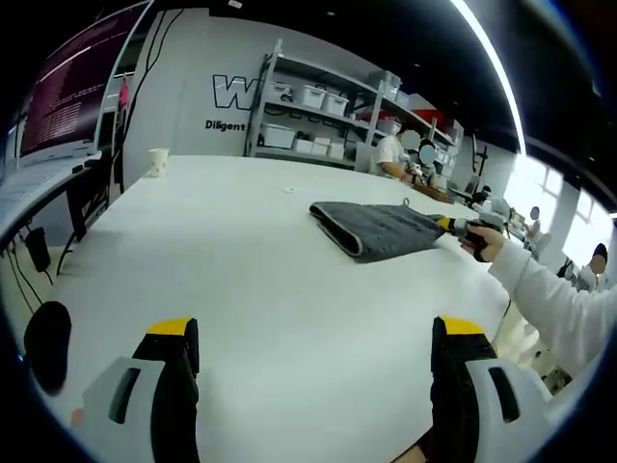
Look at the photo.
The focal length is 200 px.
Check whether the distance from the camera to point column 209, row 122 exceeds 450 centimetres. Write 1 for yes and 0 for no.
0
Which is farther from the spot the photo was taken from, point column 394, row 204 or point column 382, row 102?
point column 382, row 102
Could you tell me how far apart point column 318, row 258 and point column 436, row 231 really are in cm? Don't use digits.
thirty-four centimetres
Please compute the straight-line distance between point column 394, row 204 and point column 209, row 122. (Unit: cm) Don't use digits.
two hundred forty-seven centimetres
Depth reading at point column 172, row 118 in cm? Don't use digits.
one hundred seventy-eight centimetres
depth from camera for point column 436, row 231
(Unit: cm) Don't use digits.
forty-four centimetres
Which sits further from the lens, point column 294, row 203 or point column 318, row 258?
point column 294, row 203
